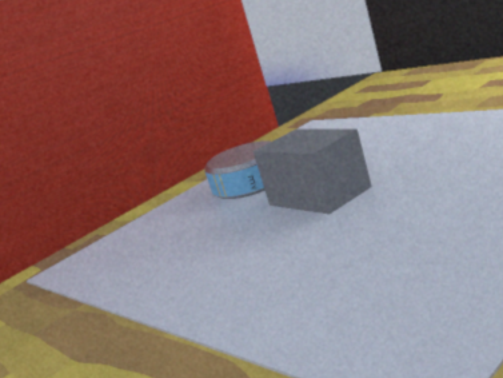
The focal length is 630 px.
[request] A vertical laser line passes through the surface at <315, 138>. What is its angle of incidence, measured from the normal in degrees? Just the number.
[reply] 0
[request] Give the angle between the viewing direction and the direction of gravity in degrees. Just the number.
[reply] 72
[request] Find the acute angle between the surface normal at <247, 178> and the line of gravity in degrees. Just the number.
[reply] 90
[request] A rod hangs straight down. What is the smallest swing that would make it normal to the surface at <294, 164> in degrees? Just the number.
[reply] 90
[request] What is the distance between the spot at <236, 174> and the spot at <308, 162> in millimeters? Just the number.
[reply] 122
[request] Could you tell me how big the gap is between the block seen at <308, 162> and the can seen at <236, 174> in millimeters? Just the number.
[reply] 33
